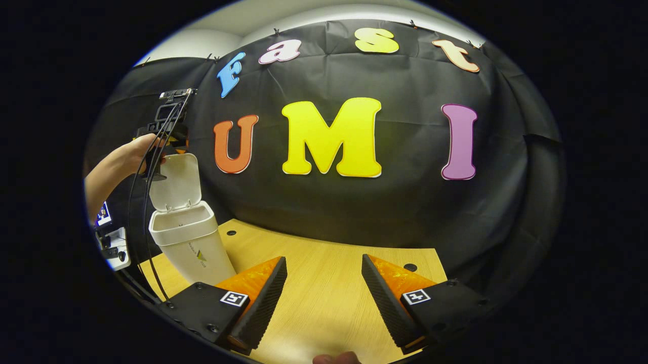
Give the pixel coordinates of a wooden table. It may not be in the frame, in which case answer missing. -> 324,308
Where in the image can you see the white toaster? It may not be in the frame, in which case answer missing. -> missing
